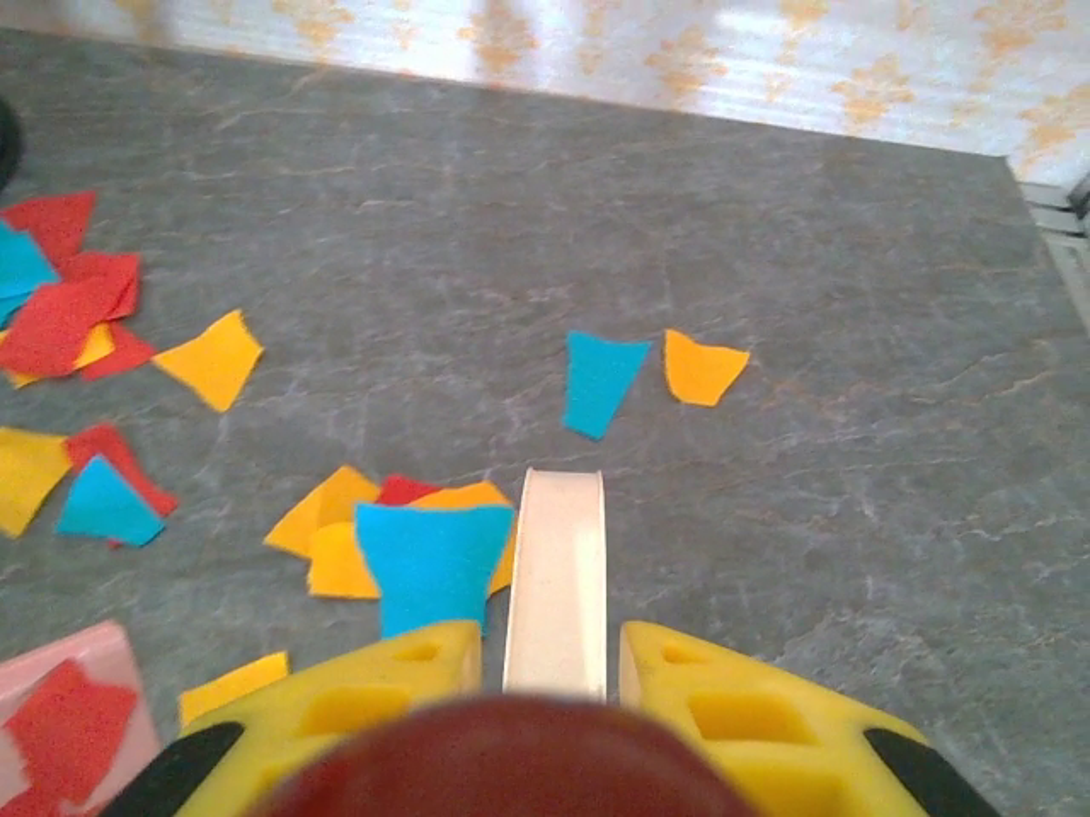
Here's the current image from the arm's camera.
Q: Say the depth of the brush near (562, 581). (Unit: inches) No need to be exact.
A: 6
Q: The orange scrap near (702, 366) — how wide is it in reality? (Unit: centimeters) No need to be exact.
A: 4
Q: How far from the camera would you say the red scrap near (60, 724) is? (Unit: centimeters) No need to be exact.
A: 26
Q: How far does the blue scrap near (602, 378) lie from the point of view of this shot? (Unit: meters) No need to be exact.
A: 0.37
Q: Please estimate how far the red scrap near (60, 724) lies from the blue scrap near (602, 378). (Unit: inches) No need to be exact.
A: 11
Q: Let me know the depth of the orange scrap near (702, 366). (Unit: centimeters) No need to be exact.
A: 38
